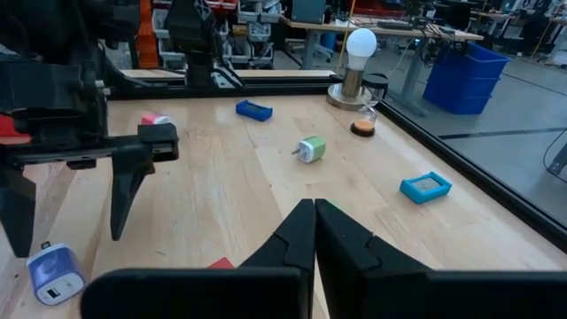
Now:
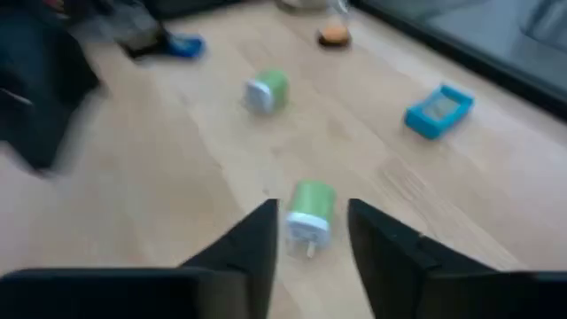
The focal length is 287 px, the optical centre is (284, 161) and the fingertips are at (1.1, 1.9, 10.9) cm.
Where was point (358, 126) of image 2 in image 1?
[367, 184]
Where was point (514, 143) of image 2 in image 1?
[476, 220]
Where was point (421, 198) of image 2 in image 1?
[399, 233]
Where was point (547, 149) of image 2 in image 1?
[499, 228]
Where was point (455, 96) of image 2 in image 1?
[439, 179]
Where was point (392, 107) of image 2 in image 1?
[394, 178]
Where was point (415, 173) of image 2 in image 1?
[399, 219]
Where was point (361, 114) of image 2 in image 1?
[370, 178]
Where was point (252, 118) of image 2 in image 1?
[296, 162]
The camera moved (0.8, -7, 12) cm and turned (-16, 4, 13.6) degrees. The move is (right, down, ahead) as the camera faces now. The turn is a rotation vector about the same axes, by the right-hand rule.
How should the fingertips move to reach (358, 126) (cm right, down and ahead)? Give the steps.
Same point in image 1: (367, 184)
Lens distortion: small
Without the rotation = (367, 184) rotated by (16, -4, -13.6) degrees = (341, 86)
Parallax in y = 86 - 126 = -40 px
Pixels from centre = 86 - 161 = -75 px
Depth = (focal length * move down - pixels from centre * move ahead) / parallax = (287 * (-7) - (-75) * 12) / (-40) = (-2009 - (-900)) / (-40) = -1109 / (-40) = 27.7 cm
Right of the camera = (x - centre x) * depth / focal length = (358 - 284) * 27.7 / 287 = 7.1 cm
Down from the camera = (y - centre y) * depth / focal length = (126 - 161) * 27.7 / 287 = -3.4 cm
Offset = (right, down, depth) - fingertips = (7.1, -3.4, 27.7) - (1.1, 1.9, 10.9) = (6.0, -5.3, 16.8) cm
Is that point where the fingertips would close? no
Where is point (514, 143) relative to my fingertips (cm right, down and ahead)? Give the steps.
Same point in image 1: (476, 220)
Lens distortion: small
Without the rotation = (476, 220) rotated by (16, -4, -13.6) degrees = (448, 96)
Parallax in x = 448 - 514 = -66 px
Pixels from centre = 448 - 284 = 164 px
Depth = (focal length * move right - pixels from centre * move ahead) / parallax = (287 * 0.8 - 164 * 12) / (-66) = (229.6 - 1968) / (-66) = -1738.4 / (-66) = 26.3 cm
Right of the camera: about 21.3 cm
Down from the camera: about -1.6 cm
Offset = (right, down, depth) - fingertips = (21.3, -1.6, 26.3) - (1.1, 1.9, 10.9) = (20.2, -3.5, 15.4) cm
Is that point where the fingertips would close? no
